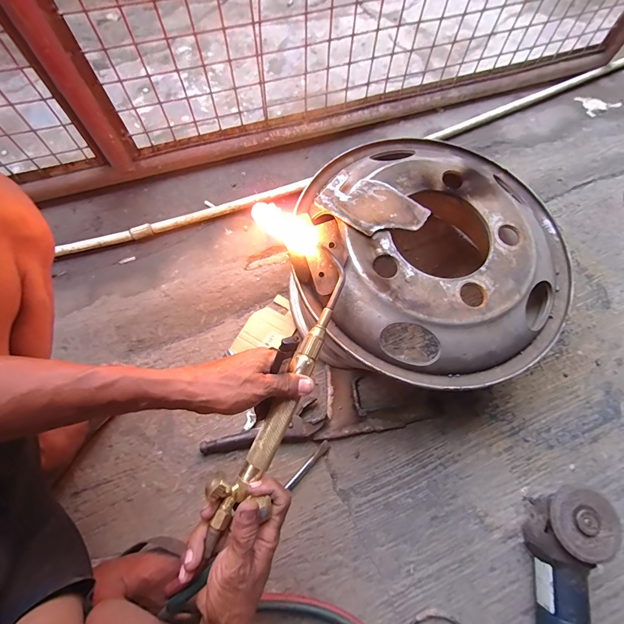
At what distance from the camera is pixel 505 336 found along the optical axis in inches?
17.09

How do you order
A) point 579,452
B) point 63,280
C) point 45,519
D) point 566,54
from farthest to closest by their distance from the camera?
point 566,54 > point 63,280 > point 579,452 > point 45,519

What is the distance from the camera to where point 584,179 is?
80.0 cm

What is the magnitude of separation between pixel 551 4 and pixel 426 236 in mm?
623

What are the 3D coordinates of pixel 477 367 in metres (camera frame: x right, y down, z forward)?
(0.226, 0.076, 0.438)

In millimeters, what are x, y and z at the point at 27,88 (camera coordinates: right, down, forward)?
(-802, -630, 906)

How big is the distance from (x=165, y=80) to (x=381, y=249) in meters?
0.83

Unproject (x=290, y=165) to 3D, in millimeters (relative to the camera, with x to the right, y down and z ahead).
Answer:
(-53, -363, 794)

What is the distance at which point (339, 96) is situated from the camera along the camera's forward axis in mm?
866

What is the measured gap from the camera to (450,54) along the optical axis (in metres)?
0.77

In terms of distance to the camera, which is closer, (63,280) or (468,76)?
(63,280)

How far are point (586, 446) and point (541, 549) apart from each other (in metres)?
0.21

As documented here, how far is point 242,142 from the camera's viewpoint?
0.76 m

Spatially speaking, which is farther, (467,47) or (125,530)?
(467,47)

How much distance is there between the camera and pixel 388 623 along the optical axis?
18.59 inches

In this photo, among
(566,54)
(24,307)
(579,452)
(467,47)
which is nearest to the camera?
(24,307)

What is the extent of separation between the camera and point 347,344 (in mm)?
444

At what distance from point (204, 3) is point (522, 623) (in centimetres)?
170.8

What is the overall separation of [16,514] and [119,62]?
3.594 ft

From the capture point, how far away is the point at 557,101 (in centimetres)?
89.8

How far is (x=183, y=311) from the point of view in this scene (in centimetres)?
63.1

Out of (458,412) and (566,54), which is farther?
(566,54)
